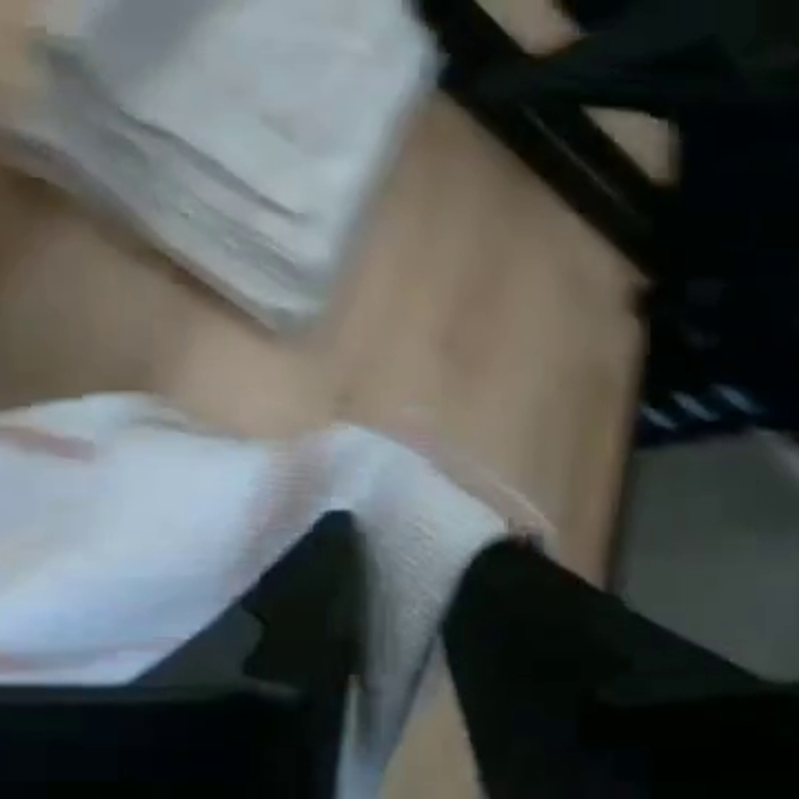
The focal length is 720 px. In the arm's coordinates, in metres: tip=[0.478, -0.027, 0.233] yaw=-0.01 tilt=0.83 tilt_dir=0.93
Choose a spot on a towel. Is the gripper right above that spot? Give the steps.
Towel: at (214, 112)
Where the gripper would land: (54, 589)
Error right in the image ≈ 0.048 m
Error up in the image ≈ 0.242 m
Image right, in the arm's axes = (cos(yaw), sin(yaw)) = (cos(-0.01), sin(-0.01)) = (1.000, -0.010)
Image up, in the arm's axes = (-sin(yaw), cos(yaw)) = (0.010, 1.000)
Move = error right · image right + error up · image up = 0.048 · (1.000, -0.010) + 0.242 · (0.010, 1.000) = (0.050, 0.242) m
New position = tip + move = (0.478, -0.027) + (0.050, 0.242) = (0.528, 0.215) m
Distance to move = √(0.050² + 0.242²) = 0.247 m
Lined up (within 0.02 m)? 0.247 ≥ 0.02, so no
